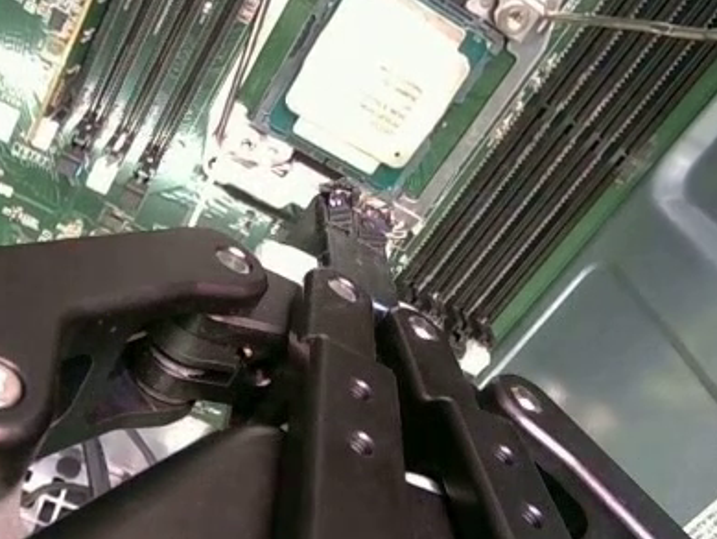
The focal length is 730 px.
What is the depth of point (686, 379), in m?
0.18
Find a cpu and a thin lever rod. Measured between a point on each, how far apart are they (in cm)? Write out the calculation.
Cpu: at (380, 78), depth ~ 20.7 cm
Thin lever rod: at (657, 28), depth ~ 15.7 cm
Offset in the image plane ~ 5.4 cm
Depth offset = 20.7 - 15.7 = 5.0 cm
Total distance = sqrt(offset in the image plane**2 + depth offset**2) = sqrt(5.4**2 + 5.0**2) = 7.4 cm
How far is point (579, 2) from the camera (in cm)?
20.4
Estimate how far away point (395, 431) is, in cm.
9.2
